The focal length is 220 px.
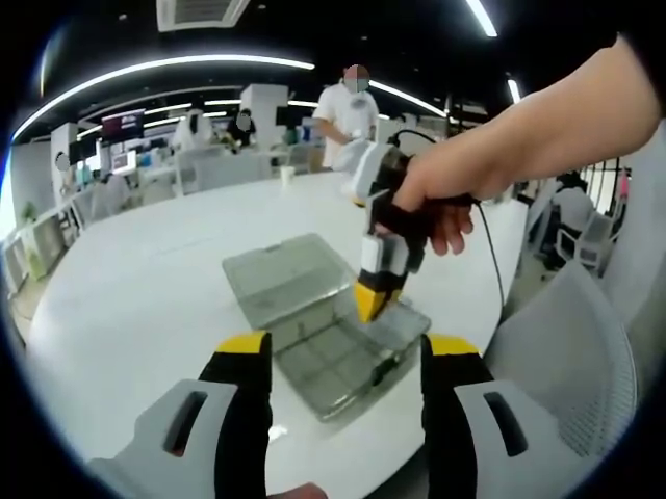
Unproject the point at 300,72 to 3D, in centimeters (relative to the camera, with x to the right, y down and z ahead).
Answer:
(-90.9, -371.1, 374.4)

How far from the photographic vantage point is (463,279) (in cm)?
39.2

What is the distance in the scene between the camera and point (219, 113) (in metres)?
4.127

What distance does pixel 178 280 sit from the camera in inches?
13.09

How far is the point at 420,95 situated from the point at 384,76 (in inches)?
40.22

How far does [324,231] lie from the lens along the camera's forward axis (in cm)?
56.5

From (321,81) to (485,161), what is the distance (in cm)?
534.2

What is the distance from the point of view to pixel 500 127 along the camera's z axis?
0.120 meters

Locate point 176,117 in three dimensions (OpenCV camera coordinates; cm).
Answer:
(-376.5, -281.7, 337.7)

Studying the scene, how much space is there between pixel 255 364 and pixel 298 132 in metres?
3.889

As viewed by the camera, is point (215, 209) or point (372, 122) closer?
point (215, 209)

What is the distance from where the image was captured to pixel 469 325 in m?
0.280

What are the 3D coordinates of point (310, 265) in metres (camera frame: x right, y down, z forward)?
(-0.046, 0.035, 0.326)

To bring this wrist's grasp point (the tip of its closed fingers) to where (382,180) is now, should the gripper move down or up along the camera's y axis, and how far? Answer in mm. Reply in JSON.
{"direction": "up", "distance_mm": 109}

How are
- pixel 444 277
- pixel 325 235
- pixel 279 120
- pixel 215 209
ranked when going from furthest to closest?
pixel 279 120
pixel 215 209
pixel 325 235
pixel 444 277

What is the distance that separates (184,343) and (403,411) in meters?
0.280

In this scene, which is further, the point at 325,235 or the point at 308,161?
the point at 308,161

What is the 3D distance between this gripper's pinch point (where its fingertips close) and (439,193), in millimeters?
130

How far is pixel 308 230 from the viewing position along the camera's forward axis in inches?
22.21

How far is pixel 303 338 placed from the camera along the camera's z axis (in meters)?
0.256

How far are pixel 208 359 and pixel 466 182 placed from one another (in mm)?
329

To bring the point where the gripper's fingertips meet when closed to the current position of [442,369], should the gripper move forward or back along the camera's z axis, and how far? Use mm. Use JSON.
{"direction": "back", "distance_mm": 55}

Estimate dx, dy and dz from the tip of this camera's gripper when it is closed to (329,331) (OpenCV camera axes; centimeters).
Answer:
(-1.4, 6.7, 15.0)

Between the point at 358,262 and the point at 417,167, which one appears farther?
the point at 358,262

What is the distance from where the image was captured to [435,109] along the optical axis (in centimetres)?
446.0

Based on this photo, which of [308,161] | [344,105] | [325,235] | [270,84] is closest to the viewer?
[325,235]

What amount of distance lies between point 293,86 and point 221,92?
1.787 metres
